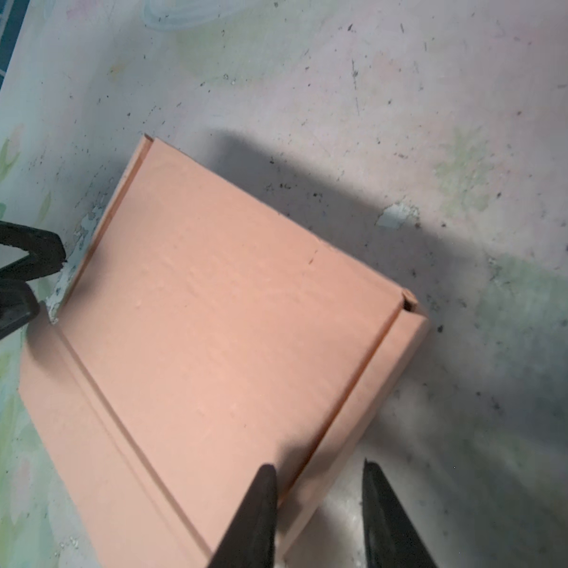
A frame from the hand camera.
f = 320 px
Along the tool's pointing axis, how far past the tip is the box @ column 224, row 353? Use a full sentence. The fingertips would come level with the box @ column 224, row 353 after a forward move of 1.3 in.
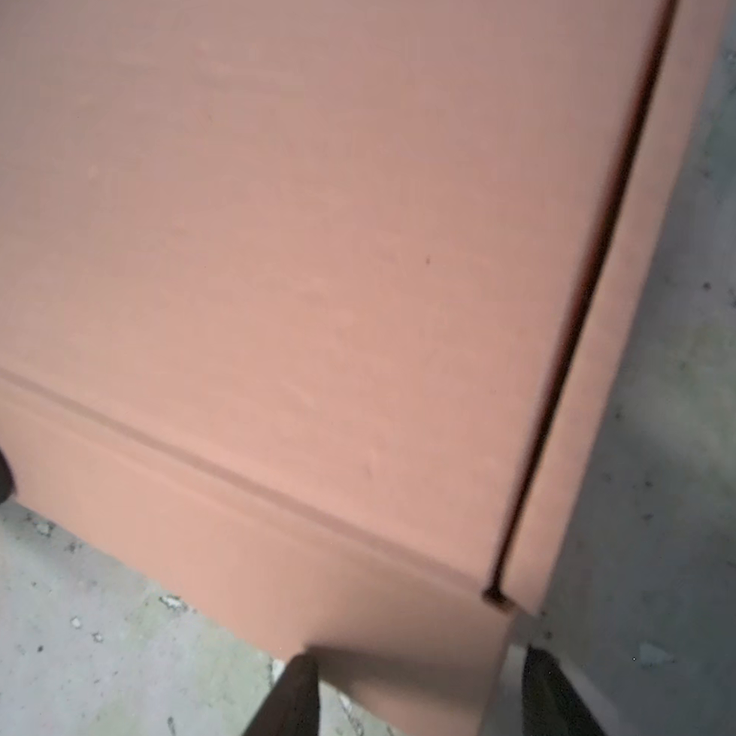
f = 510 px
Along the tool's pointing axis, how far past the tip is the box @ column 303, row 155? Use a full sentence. The fingertips would come level with the box @ column 303, row 155 after a forward move of 1.2 in.
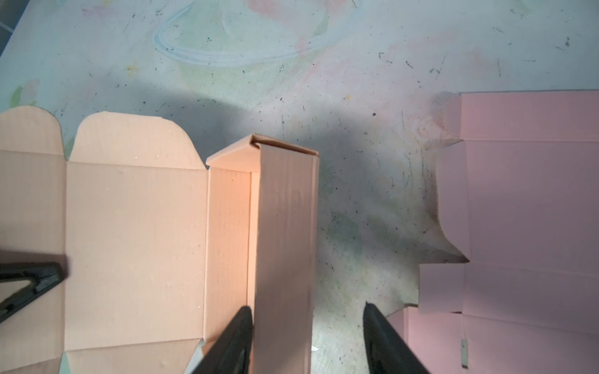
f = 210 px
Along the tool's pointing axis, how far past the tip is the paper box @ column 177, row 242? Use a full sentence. The fingertips would come level with the paper box @ column 177, row 242 after a forward move of 3.3 in.
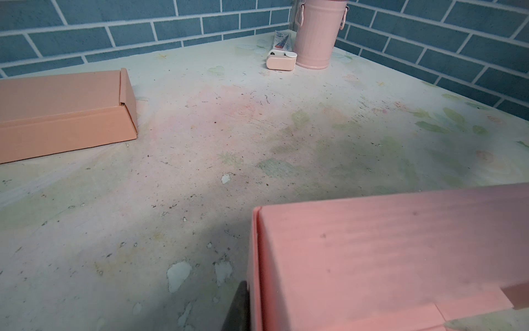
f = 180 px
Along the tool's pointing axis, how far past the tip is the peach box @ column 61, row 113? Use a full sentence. The fingertips would come level with the peach box @ column 61, row 113 after a forward move of 6.0 in.
